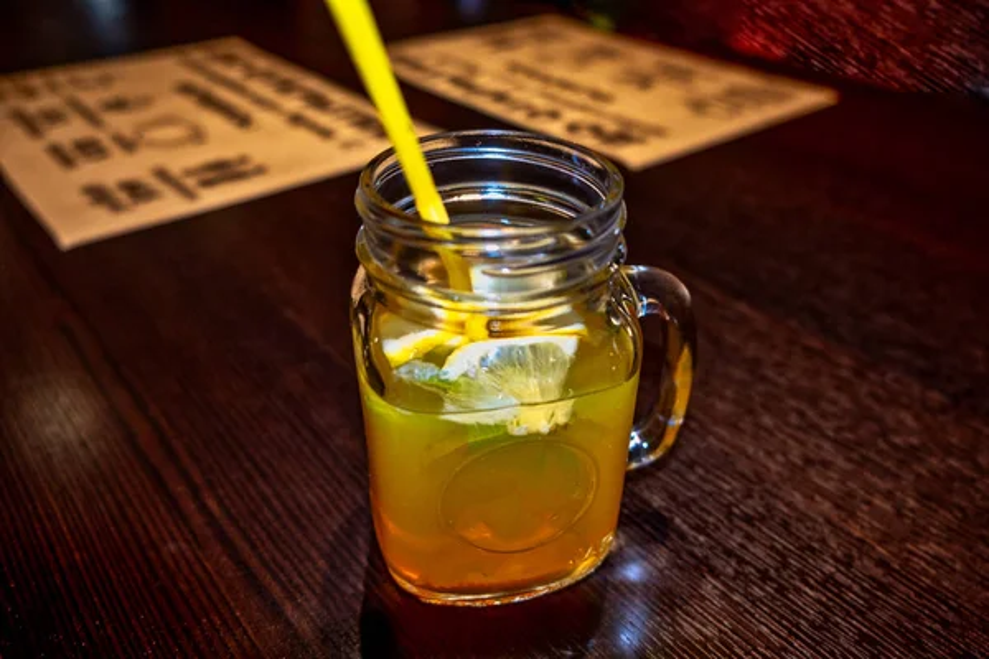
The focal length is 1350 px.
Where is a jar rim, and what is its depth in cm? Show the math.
Pixel: (503, 142)
Edge pixels: (358, 185), (618, 175)
Size in pixels = √((618 - 358)² + (185 - 175)²) = 260 px
True size ≈ 7.1 cm
Depth = focal length · true size / size in pixels = 1350 · 7.1 / 260 = 36.9 cm
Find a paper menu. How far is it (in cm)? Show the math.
Pixel: (600, 86)
Edge pixels: (393, 56), (831, 102)
Size in pixels = √((831 - 393)² + (102 - 56)²) = 440 px
True size ≈ 24.4 cm
Depth = focal length · true size / size in pixels = 1350 · 24.4 / 440 = 74.9 cm
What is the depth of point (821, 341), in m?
0.484
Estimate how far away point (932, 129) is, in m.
0.688
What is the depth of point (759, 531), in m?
0.399
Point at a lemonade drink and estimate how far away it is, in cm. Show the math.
Pixel: (496, 452)
Edge pixels: (411, 590), (612, 303)
Size in pixels = √((612 - 411)² + (590 - 303)²) = 350 px
True size ≈ 9.3 cm
Depth = focal length · true size / size in pixels = 1350 · 9.3 / 350 = 35.9 cm
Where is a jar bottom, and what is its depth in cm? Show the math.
Pixel: (510, 593)
Edge pixels: (403, 588), (604, 560)
Size in pixels = √((604 - 403)² + (588 - 560)²) = 203 px
True size ≈ 5.7 cm
Depth = focal length · true size / size in pixels = 1350 · 5.7 / 203 = 37.9 cm
